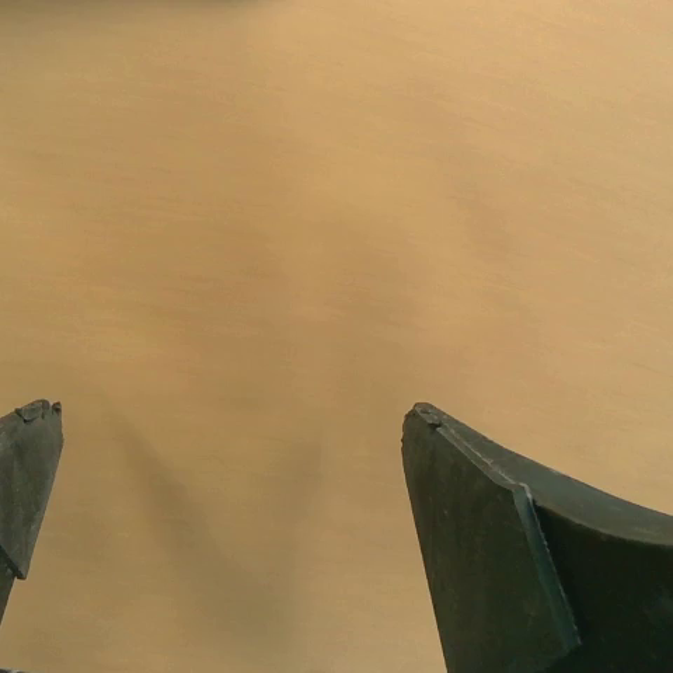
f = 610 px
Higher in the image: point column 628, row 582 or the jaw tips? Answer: the jaw tips
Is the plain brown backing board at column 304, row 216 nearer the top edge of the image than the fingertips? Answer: yes
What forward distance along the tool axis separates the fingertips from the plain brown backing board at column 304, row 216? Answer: around 2.0 inches
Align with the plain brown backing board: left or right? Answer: right
